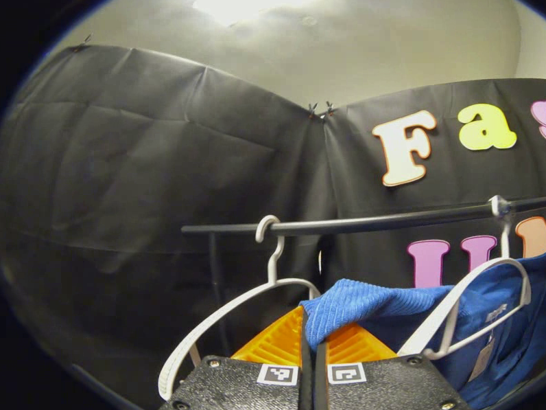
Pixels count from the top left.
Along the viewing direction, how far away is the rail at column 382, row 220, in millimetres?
approximately 195mm
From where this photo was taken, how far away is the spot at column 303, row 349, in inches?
approximately 3.2in
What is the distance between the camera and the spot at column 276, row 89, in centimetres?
approximately 103.4cm
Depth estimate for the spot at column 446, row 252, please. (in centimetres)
approximately 48.4cm
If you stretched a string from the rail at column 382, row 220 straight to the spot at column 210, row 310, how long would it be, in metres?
approximately 0.444m
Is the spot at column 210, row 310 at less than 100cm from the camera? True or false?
true
